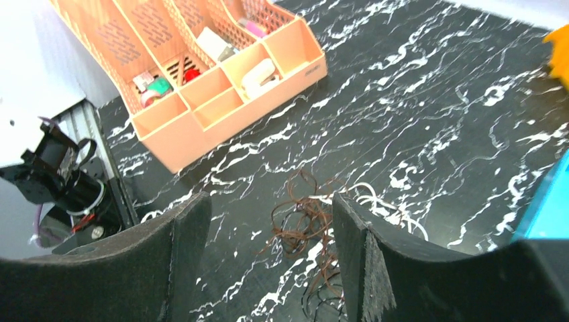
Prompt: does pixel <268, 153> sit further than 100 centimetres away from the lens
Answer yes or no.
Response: No.

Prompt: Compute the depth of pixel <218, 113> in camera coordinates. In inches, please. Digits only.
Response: 18.9

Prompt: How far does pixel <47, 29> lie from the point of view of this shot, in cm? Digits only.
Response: 56.0

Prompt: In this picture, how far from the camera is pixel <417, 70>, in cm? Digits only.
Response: 48.4

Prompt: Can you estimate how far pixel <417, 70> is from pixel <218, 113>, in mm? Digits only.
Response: 340

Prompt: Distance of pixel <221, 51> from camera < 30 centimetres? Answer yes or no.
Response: No.

